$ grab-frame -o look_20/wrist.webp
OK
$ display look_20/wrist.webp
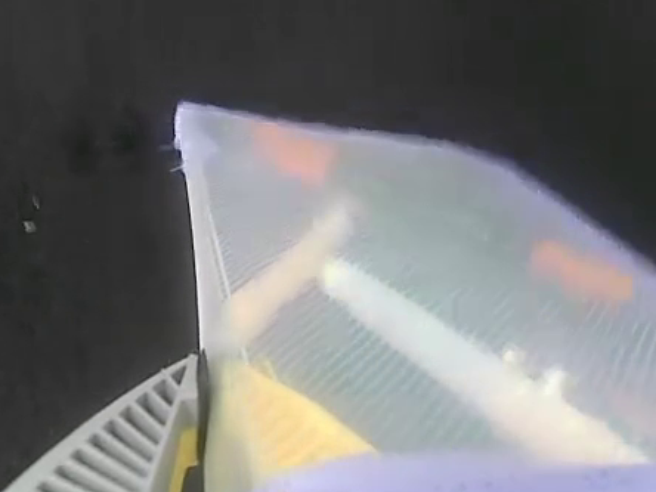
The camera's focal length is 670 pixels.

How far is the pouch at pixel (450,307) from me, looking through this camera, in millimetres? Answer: 223
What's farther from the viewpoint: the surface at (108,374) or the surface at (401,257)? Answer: surface at (108,374)
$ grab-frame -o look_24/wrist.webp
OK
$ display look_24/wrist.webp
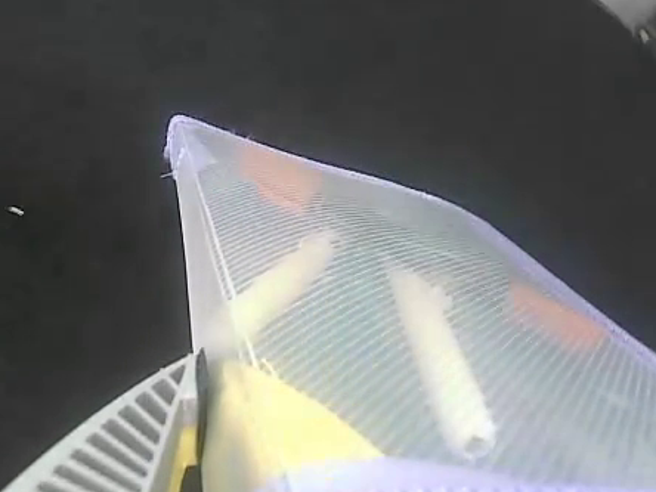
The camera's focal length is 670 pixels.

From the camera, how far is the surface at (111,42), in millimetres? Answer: 324
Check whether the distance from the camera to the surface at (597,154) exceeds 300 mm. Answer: yep
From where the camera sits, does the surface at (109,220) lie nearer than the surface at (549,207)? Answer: yep
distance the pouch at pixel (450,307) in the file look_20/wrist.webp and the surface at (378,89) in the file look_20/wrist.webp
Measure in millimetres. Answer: 125
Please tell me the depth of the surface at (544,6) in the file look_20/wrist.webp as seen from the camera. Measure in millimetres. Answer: 323
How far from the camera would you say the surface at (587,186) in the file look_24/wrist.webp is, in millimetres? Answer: 358
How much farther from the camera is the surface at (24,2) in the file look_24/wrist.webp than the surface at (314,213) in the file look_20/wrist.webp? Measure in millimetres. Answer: 86
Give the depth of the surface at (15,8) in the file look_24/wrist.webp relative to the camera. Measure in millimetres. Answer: 326
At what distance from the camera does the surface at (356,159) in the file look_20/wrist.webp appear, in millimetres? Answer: 270
